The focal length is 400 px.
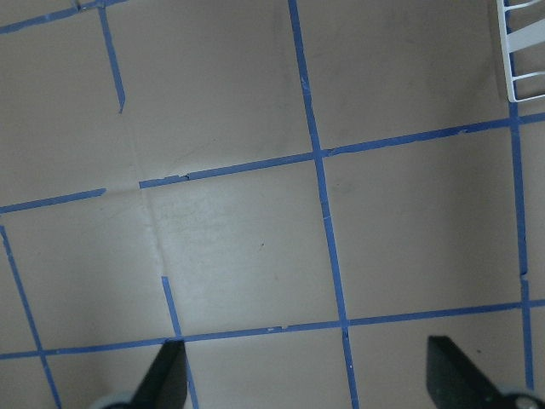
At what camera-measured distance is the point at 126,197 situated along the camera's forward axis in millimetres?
559

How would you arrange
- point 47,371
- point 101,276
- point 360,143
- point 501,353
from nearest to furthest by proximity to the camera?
point 360,143
point 501,353
point 101,276
point 47,371

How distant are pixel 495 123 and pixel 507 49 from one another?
0.084 m

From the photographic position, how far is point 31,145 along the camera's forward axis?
0.561 meters

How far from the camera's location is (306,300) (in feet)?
1.824

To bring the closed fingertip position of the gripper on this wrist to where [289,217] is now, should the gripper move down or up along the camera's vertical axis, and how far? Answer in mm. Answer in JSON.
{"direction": "up", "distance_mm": 40}

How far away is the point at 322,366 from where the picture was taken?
0.575 m

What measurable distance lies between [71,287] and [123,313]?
89 millimetres

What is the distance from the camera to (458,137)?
0.484m

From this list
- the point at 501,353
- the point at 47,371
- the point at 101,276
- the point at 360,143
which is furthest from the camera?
the point at 47,371

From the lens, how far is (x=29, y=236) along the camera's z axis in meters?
0.593

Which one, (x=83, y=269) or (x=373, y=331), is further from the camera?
(x=83, y=269)

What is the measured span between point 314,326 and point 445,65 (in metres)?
0.381

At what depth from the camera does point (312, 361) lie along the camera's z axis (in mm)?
575

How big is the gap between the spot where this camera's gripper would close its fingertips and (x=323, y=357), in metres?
0.446

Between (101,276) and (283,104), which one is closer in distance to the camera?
(283,104)

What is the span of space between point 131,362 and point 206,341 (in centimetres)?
13.1

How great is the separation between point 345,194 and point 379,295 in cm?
14.8

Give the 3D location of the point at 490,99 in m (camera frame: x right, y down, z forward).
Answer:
(0.257, -0.125, 0.470)

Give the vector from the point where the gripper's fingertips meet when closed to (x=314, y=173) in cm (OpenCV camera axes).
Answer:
(4.1, -9.8, 35.7)

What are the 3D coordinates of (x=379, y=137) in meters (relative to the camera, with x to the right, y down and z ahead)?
(0.132, -0.084, 0.497)

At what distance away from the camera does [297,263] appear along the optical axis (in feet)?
1.793

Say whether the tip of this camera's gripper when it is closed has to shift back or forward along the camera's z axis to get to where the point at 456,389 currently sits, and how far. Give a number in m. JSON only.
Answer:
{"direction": "back", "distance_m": 0.039}

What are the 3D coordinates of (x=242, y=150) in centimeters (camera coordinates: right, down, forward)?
(-4.2, -7.2, 52.3)

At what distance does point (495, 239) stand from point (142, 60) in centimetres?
50.9

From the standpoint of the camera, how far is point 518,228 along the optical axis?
49.8 centimetres
